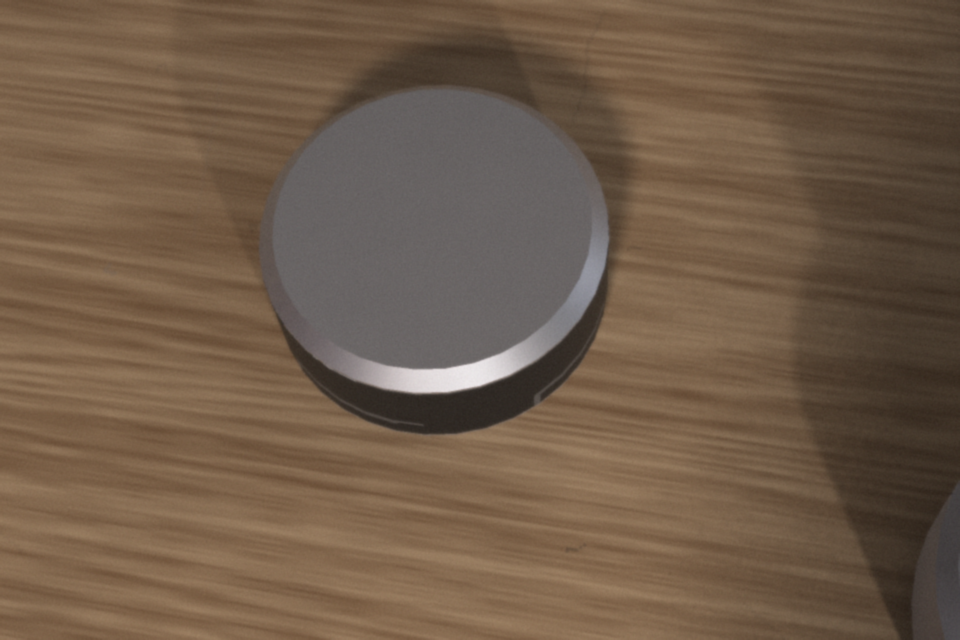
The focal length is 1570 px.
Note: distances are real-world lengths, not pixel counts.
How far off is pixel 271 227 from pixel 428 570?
0.09 m

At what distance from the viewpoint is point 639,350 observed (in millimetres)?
398

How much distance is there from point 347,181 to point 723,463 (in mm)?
115

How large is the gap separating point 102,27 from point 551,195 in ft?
0.51

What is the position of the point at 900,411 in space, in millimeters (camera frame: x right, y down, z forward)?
(103, 23, 386)

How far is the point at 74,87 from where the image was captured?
1.453 feet

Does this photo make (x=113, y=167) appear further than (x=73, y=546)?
Yes

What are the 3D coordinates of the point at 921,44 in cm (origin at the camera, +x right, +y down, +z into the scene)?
(12.2, -7.6, 43.3)

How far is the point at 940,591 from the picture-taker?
1.097 ft

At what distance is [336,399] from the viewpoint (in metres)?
0.39

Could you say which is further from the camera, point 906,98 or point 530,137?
point 906,98

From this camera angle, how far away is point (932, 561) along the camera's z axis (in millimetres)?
343

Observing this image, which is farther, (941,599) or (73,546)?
(73,546)

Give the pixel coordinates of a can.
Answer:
(437,258)

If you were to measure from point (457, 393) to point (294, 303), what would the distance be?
1.74 inches

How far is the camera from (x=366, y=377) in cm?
36.4

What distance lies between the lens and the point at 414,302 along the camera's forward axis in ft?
1.21

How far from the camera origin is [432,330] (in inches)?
14.35
